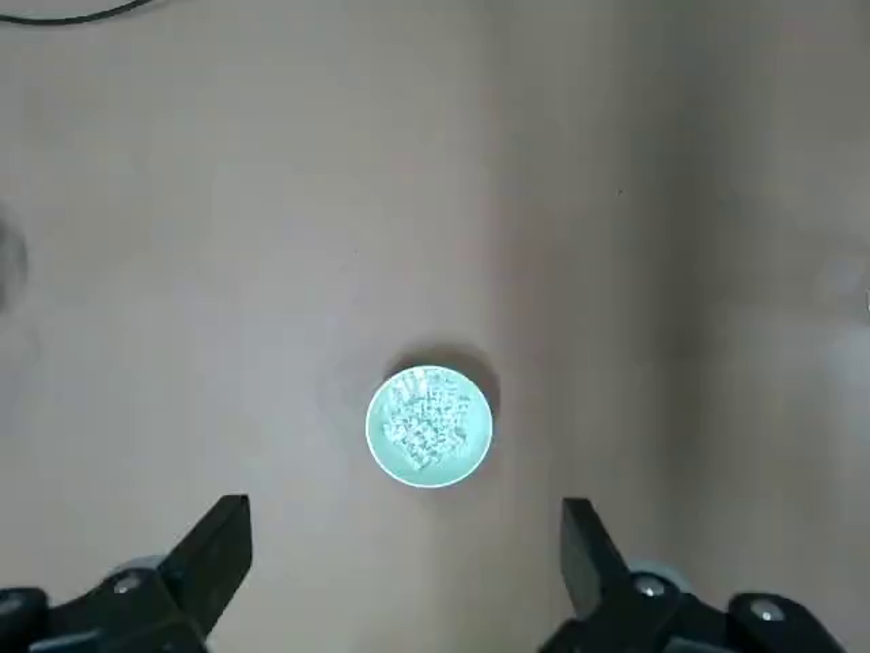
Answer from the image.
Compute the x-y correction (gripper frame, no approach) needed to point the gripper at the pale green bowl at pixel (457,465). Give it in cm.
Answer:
2.4 right, then 15.1 down
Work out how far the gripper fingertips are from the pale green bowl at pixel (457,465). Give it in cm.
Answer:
44.6
